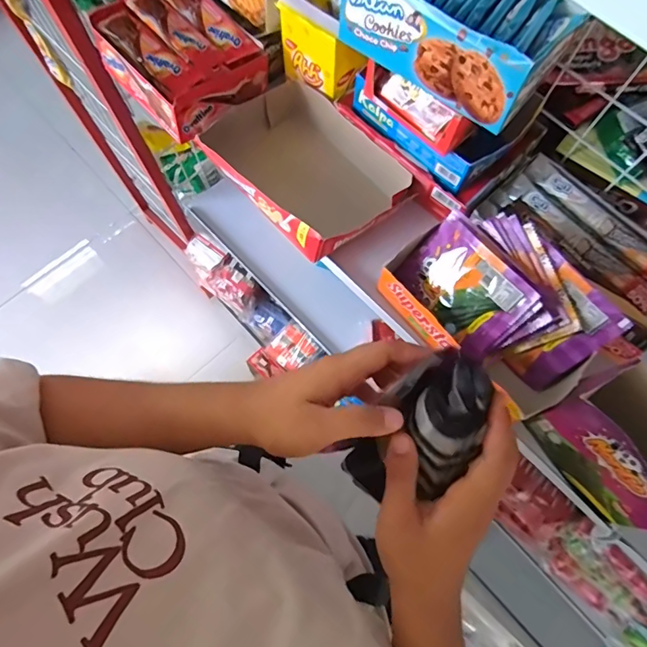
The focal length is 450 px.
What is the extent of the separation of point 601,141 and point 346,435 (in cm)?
49.9

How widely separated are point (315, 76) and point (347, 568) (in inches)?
21.88

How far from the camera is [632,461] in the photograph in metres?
0.377

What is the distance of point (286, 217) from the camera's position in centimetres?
49.6

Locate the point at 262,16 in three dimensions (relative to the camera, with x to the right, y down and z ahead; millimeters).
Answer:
(-73, -368, 542)

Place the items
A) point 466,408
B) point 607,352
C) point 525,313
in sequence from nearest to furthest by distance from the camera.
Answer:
point 466,408, point 525,313, point 607,352

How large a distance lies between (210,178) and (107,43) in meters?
0.504

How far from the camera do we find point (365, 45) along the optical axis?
44.9 centimetres

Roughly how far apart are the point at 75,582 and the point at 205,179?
3.237 ft

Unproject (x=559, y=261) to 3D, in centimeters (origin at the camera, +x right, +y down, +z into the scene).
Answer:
(23.6, -6.2, 45.2)

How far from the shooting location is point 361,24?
42.3cm

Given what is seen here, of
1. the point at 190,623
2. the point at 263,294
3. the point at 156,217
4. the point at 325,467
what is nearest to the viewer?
the point at 190,623

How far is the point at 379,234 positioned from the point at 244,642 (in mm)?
440

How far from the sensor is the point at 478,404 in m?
0.293

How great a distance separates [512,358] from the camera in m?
0.494

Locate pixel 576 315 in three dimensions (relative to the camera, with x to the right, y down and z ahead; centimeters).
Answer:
(25.1, -0.8, 44.8)

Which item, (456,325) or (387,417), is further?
(456,325)

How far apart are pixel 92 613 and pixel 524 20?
53.9 centimetres

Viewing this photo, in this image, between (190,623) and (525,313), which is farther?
(525,313)

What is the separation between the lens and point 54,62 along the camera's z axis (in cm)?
74.0

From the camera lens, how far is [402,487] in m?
0.297

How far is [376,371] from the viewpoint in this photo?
317mm
